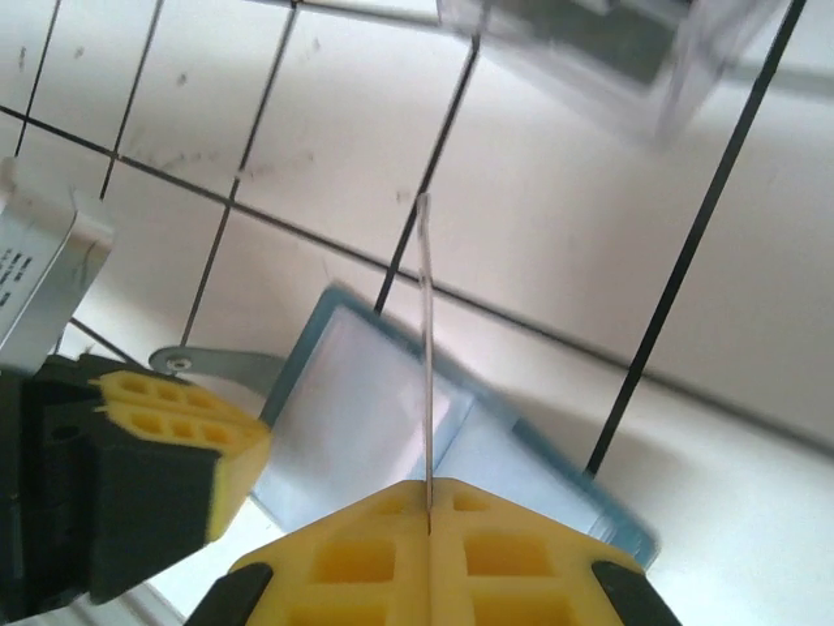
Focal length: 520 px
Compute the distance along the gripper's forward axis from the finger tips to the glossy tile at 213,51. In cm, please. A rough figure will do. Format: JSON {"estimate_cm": 23}
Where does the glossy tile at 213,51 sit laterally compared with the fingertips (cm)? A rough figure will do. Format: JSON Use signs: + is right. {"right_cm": -11}
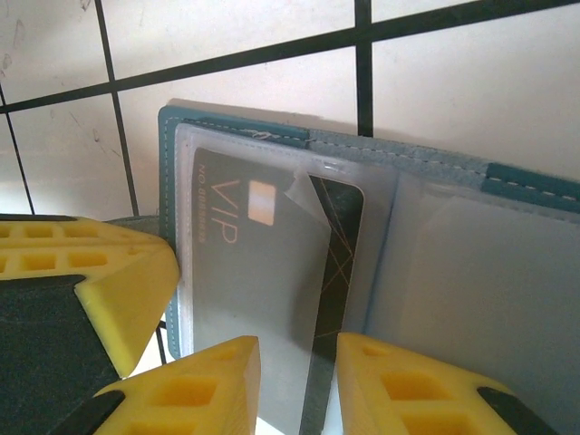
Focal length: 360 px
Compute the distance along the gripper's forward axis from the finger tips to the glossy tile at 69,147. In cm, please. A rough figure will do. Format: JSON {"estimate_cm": 9}
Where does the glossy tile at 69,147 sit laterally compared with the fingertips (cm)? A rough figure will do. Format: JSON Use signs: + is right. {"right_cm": -10}
